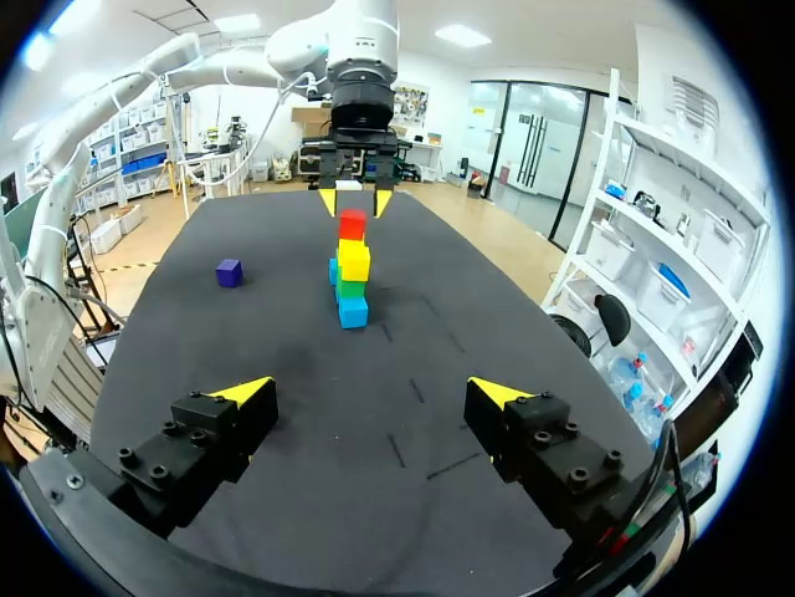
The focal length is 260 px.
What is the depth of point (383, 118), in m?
0.25
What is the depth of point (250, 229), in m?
0.51
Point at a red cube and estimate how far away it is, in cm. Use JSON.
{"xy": [352, 218], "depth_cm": 30.6}
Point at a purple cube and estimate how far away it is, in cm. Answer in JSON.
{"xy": [230, 270], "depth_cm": 33.7}
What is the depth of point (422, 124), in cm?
395.6
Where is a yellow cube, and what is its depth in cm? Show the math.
Location: (354, 255)
Endpoints: (354, 241), (354, 281)
Span in pixels = 281 - 241 = 40 px
Real span: about 4.8 cm
Depth = focal length * real span / span in pixels = 260 * 4.8 / 40 = 31.2 cm
